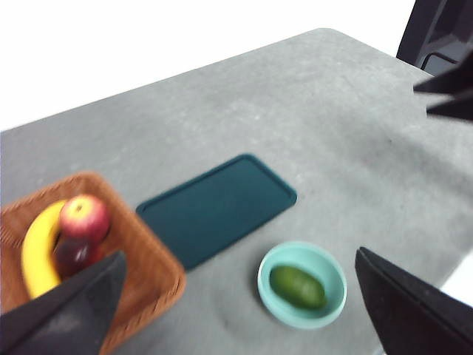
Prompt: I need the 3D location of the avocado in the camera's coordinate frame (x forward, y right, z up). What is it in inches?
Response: (18.3, 3.0, -5.9)

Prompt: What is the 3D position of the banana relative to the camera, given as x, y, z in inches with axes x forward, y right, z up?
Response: (17.7, -10.5, -5.2)

